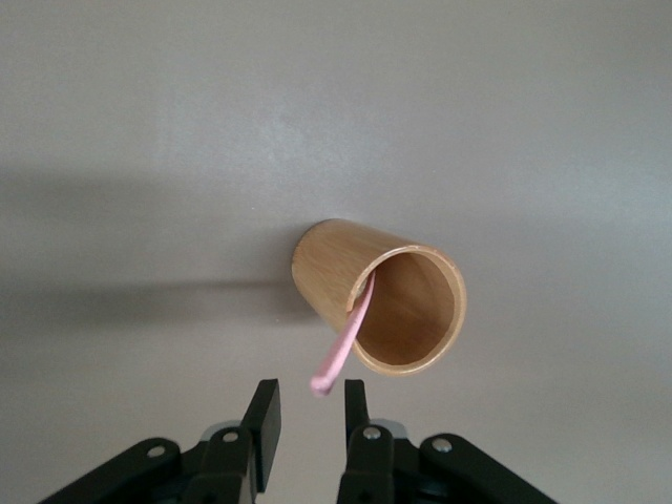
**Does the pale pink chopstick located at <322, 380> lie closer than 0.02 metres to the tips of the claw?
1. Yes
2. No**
1

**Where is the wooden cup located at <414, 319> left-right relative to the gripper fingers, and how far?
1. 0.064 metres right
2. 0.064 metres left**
1

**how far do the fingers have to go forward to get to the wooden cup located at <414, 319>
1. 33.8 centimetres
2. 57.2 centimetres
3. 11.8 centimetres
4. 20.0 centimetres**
3

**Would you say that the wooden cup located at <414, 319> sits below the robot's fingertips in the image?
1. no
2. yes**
1

